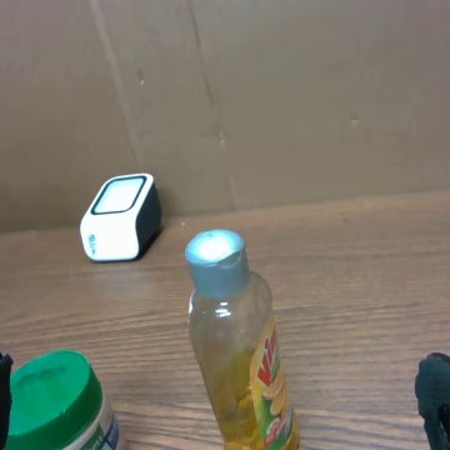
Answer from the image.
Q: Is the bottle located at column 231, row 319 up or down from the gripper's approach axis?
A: In the gripper's own frame, pointing straight at the bottle located at column 231, row 319 requires the gripper to move down.
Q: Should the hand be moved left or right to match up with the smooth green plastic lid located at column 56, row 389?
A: Left.
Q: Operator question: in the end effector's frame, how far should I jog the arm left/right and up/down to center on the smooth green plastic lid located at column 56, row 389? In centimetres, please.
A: The gripper should go 10.6 centimetres to the left and 12.9 centimetres down.
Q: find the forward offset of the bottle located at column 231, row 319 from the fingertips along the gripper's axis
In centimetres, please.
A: Close to 9.9 centimetres.
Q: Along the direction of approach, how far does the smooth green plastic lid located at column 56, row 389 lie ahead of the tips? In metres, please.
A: Roughly 0.114 metres.
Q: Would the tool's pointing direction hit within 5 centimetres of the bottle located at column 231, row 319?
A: No
